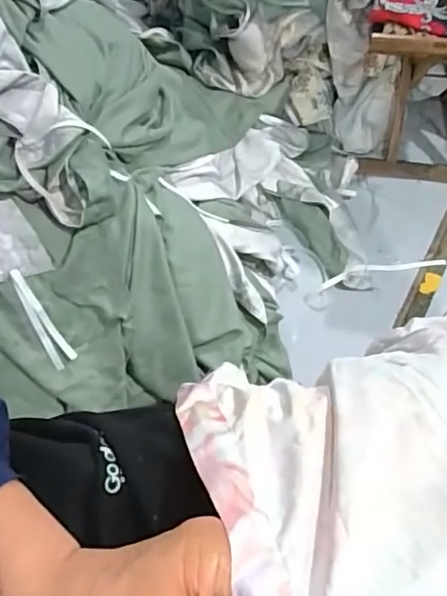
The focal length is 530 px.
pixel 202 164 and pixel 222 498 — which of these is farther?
pixel 202 164

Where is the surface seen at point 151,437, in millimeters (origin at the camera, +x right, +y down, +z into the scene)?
(-48, 95, 379)

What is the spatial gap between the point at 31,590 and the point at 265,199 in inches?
32.64

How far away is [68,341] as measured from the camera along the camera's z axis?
773 mm

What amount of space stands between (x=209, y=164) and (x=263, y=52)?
0.270 m

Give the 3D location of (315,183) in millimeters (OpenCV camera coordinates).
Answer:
(180, -226, 1026)

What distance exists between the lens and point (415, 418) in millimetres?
340

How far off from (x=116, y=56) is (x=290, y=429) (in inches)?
28.21

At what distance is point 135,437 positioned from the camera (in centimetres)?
38.0

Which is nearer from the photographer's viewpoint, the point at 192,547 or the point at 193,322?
the point at 192,547

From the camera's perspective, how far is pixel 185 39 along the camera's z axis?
105.9cm

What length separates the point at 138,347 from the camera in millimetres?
787

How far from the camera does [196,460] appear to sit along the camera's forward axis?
33.4 centimetres

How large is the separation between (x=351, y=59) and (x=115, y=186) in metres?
0.545

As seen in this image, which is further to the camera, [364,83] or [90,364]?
[364,83]

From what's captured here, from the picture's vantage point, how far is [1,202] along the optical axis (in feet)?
2.413

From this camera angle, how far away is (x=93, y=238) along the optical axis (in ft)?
2.567

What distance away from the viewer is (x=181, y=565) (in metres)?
0.254

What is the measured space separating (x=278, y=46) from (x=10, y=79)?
20.71 inches

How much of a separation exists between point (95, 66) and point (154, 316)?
0.385m

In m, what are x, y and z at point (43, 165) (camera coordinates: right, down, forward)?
(-0.243, -0.181, 0.739)

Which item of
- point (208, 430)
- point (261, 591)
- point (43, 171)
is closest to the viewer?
point (261, 591)

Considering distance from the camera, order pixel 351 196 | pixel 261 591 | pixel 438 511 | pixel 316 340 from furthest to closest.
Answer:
pixel 351 196
pixel 316 340
pixel 438 511
pixel 261 591
